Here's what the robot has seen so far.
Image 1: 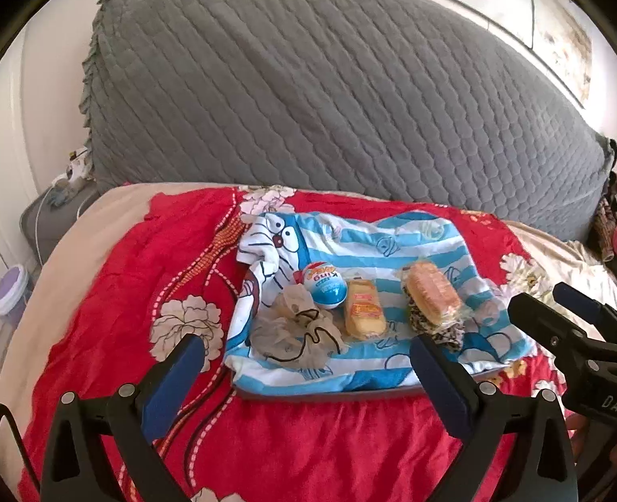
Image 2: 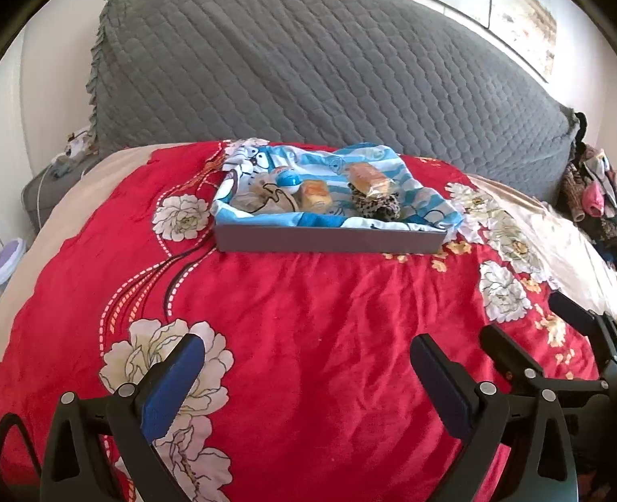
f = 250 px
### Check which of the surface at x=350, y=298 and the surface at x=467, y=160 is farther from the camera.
the surface at x=467, y=160

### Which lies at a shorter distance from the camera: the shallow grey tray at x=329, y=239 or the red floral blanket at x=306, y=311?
the red floral blanket

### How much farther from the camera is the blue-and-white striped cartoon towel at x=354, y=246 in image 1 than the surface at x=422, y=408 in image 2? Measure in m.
0.193 metres

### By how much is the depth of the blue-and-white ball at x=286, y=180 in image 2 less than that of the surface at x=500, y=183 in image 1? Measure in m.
0.205 metres

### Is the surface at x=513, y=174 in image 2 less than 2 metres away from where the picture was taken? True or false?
true

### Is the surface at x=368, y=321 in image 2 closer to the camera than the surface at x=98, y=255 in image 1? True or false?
true

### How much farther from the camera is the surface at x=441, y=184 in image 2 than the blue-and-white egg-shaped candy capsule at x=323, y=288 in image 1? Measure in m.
0.228 metres

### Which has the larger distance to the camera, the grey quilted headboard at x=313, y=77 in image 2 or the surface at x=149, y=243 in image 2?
the grey quilted headboard at x=313, y=77 in image 2

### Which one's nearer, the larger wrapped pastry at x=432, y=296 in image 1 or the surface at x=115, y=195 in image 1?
the larger wrapped pastry at x=432, y=296 in image 1

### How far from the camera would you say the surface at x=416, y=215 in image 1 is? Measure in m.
0.354 metres

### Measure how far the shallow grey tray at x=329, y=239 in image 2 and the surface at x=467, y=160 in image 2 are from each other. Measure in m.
0.747 metres

